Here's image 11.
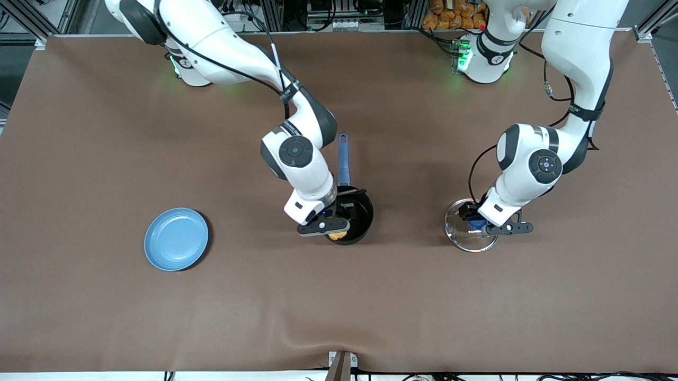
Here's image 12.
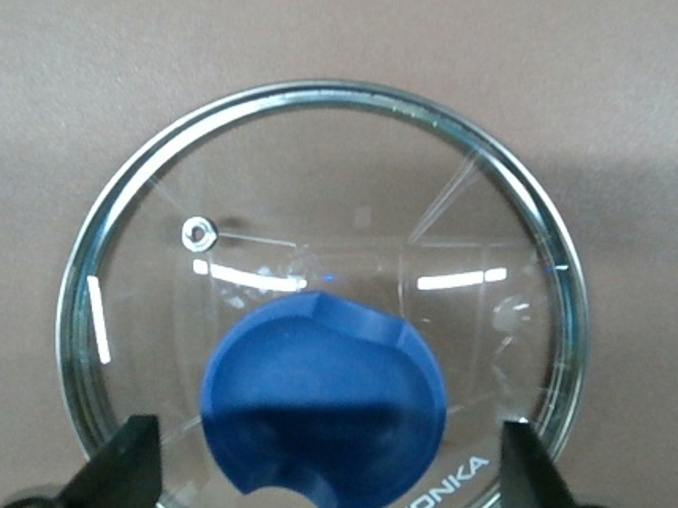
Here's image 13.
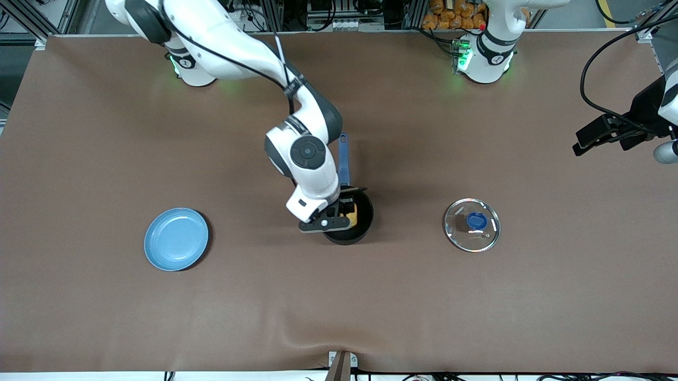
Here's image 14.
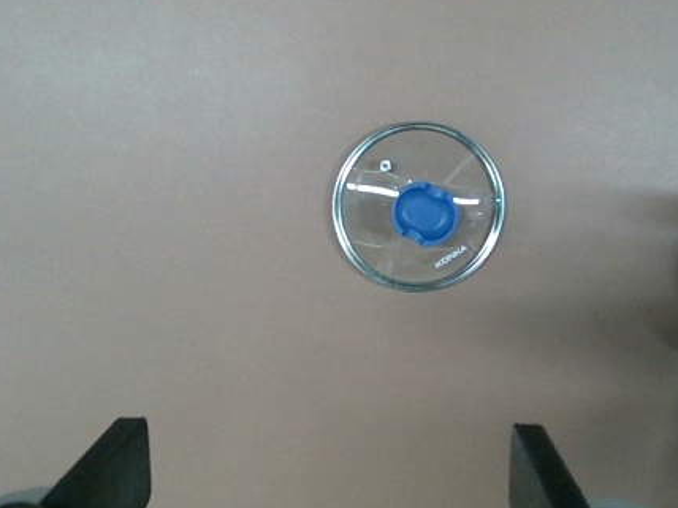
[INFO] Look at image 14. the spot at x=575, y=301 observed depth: 63.8 cm.
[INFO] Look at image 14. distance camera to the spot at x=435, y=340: 64.9 cm.
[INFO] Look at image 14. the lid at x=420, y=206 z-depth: 57.2 cm.
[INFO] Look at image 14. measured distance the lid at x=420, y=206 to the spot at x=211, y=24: 26.9 cm.
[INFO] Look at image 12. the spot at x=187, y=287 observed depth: 20.9 cm.
